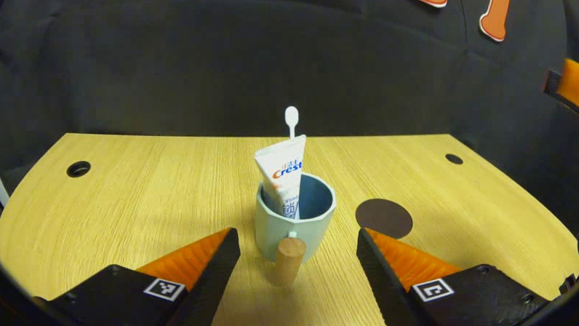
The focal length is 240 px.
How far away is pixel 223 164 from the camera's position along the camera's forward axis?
42.7cm

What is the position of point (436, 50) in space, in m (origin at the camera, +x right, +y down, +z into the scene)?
(0.358, -0.293, 0.416)

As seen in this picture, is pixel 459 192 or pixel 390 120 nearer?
pixel 459 192

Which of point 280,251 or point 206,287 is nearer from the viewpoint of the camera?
point 206,287

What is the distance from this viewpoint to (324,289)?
0.24 m

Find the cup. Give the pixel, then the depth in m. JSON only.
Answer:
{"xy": [292, 225], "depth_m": 0.206}

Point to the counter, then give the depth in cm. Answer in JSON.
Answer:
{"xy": [134, 205], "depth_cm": 30.2}

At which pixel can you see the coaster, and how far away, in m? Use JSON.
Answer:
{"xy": [384, 217], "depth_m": 0.353}

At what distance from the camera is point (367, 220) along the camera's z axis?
1.140 feet

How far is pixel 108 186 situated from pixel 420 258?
442mm

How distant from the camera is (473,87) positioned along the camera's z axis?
0.52 meters

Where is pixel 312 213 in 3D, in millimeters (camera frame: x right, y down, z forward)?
(28, 72, 283)

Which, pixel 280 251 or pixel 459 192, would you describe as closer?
pixel 280 251

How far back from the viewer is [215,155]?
44.7 cm

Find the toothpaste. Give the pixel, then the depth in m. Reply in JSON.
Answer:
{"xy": [283, 180], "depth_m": 0.184}

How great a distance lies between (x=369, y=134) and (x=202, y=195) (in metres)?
0.43

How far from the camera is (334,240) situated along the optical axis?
0.31 metres

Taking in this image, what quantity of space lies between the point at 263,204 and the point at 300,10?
35.4 centimetres

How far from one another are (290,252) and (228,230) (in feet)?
0.20

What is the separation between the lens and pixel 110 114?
38.7 centimetres

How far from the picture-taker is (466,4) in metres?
0.31
